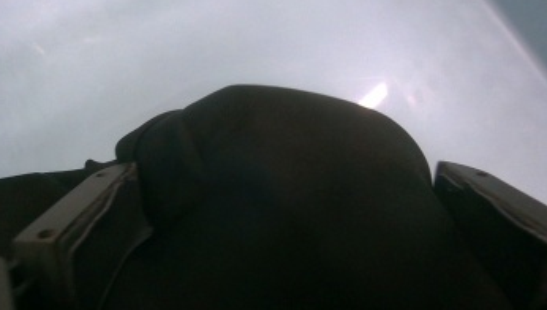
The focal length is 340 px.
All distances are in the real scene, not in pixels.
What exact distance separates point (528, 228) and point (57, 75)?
141 mm

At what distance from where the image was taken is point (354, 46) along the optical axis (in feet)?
0.432

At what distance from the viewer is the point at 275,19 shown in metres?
0.131

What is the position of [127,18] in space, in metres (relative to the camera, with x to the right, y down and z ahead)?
(-0.055, -0.051, 0.125)

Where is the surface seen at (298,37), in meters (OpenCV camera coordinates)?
(0.009, -0.044, 0.130)

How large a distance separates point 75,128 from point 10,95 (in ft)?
0.088

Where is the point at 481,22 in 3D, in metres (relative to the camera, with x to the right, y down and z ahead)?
(0.080, -0.051, 0.137)

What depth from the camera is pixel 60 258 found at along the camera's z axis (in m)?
0.060

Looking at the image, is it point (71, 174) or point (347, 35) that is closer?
point (71, 174)

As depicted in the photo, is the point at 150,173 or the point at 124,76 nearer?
the point at 150,173

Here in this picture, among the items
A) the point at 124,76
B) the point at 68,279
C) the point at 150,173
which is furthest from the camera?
the point at 124,76

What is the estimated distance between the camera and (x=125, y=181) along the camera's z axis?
0.085m

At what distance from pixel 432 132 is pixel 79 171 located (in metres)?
0.120

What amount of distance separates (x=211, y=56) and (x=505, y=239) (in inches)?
4.04

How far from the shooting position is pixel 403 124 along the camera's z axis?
12.1cm

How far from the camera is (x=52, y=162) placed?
108mm

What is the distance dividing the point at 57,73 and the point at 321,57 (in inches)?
3.75

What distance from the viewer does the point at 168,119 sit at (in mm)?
100

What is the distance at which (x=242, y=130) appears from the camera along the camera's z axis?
101 millimetres

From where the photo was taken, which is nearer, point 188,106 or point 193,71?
point 188,106

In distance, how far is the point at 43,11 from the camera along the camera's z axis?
122mm

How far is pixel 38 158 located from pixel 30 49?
42mm

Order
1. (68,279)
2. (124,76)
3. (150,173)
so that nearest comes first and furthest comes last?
(68,279) → (150,173) → (124,76)
